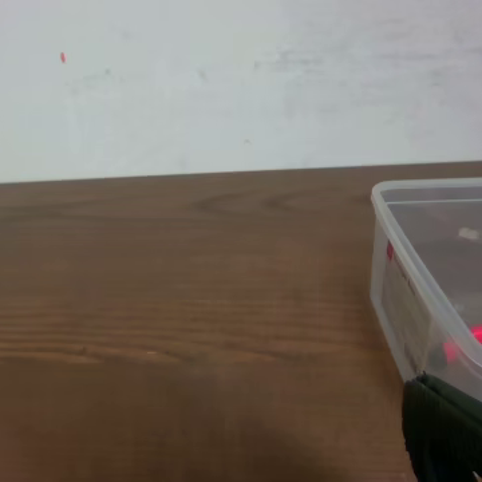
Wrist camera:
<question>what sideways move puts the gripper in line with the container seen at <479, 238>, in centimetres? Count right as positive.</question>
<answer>22.3</answer>
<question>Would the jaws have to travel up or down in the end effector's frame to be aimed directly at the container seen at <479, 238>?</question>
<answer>down</answer>
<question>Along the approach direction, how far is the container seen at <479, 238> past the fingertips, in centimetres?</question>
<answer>23.1</answer>
